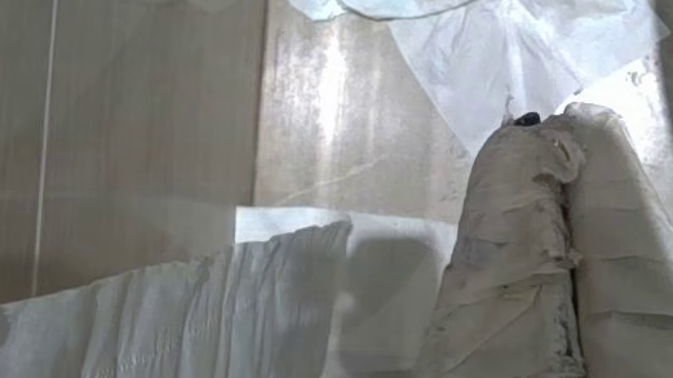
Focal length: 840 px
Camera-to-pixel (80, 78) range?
About 15.4 inches
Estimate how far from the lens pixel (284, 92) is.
About 24.5 inches
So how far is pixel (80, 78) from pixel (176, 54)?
About 3.8 inches
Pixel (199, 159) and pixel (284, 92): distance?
About 4.6 inches
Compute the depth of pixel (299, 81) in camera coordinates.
About 24.5 inches
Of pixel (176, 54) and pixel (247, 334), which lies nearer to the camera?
Pixel (247, 334)
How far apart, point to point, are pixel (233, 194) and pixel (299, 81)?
About 3.8 inches
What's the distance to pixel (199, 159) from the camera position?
About 20.7 inches
